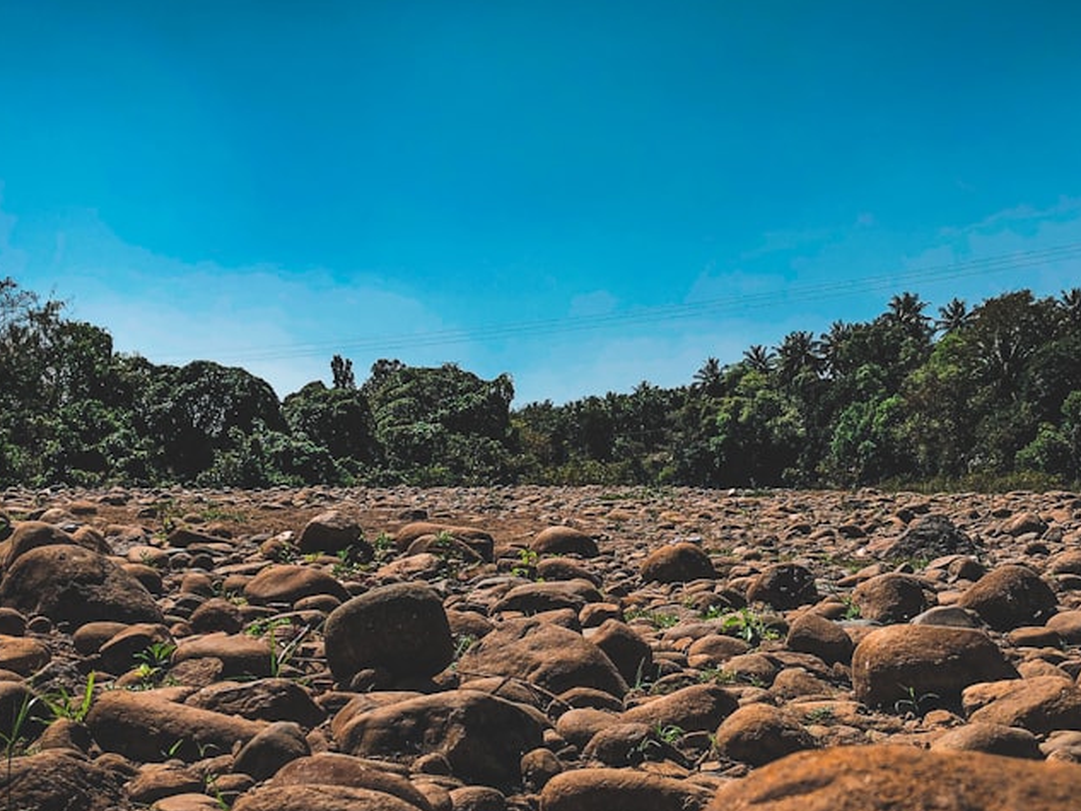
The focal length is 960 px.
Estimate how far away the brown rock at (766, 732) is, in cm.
343.4
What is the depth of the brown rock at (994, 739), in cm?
327.5
